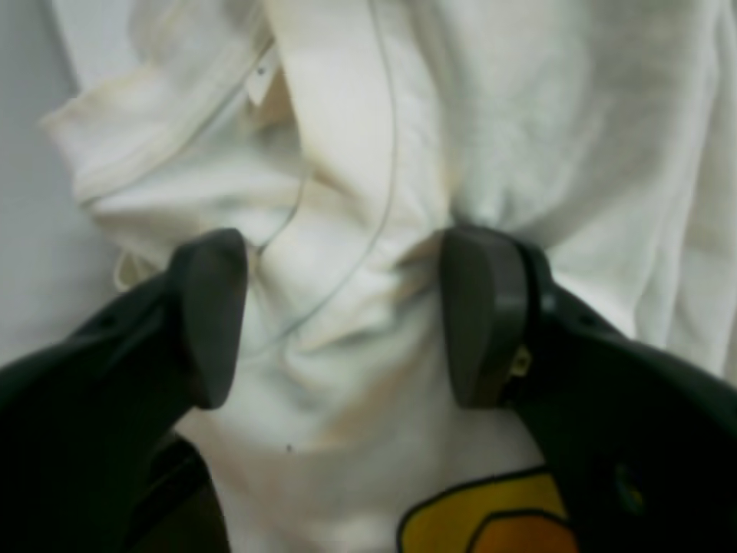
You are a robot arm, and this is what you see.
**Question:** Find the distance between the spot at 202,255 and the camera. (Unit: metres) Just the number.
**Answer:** 0.087

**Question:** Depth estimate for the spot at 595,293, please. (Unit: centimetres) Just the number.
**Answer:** 9.9

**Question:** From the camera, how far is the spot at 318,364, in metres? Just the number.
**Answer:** 0.108

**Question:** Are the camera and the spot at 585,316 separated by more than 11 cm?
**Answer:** no

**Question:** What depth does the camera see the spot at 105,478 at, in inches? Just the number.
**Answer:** 2.7

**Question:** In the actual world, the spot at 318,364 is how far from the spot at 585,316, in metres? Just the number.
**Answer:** 0.063

